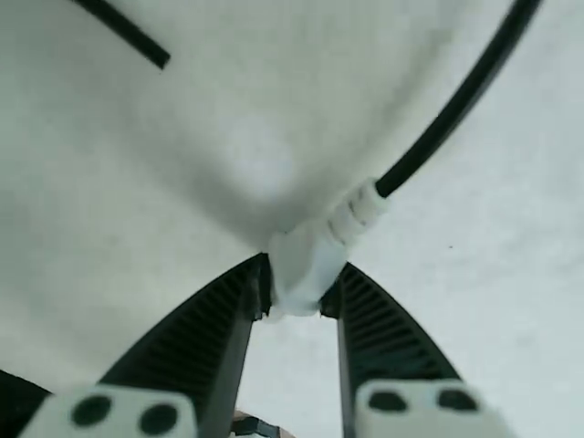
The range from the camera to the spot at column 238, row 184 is 11 centimetres.
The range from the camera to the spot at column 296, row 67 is 9 centimetres.
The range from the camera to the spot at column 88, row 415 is 7 centimetres.
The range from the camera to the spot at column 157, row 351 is 9 centimetres.
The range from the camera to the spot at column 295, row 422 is 21 centimetres.
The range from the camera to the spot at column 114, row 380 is 8 centimetres.
